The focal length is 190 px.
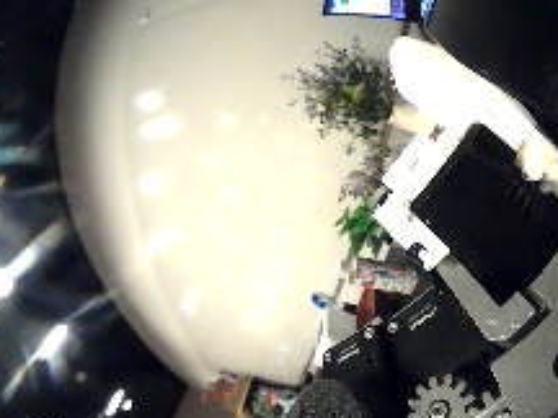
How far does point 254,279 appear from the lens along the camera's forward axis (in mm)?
1037

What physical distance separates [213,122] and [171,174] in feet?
1.212

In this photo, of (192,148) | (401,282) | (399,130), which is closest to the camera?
(401,282)

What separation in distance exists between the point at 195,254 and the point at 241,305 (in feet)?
1.436

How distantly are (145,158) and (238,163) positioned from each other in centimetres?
59.6

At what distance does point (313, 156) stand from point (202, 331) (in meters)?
1.829

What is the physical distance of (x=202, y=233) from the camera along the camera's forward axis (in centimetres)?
101.2

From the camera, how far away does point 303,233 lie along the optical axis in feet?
2.678

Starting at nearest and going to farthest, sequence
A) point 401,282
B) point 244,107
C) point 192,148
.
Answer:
point 401,282 → point 244,107 → point 192,148

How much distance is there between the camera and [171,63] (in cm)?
64.8

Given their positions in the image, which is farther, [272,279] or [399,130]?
[272,279]

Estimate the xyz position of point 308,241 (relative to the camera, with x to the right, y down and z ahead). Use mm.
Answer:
(124, 139, 824)

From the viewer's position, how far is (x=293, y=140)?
0.671 m

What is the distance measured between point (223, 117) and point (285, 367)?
1919mm

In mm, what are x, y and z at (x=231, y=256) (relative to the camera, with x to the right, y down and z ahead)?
(-254, 249, 1016)

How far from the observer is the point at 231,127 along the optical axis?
2.365 ft

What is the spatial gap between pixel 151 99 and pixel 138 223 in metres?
0.850

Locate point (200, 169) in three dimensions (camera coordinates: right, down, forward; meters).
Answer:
(-0.355, -0.175, 0.849)

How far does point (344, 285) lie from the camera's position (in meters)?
0.873

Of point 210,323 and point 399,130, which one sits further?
point 210,323

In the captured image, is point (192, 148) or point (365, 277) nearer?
point (365, 277)

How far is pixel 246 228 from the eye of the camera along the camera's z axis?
899 mm

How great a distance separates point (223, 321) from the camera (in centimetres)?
136.3
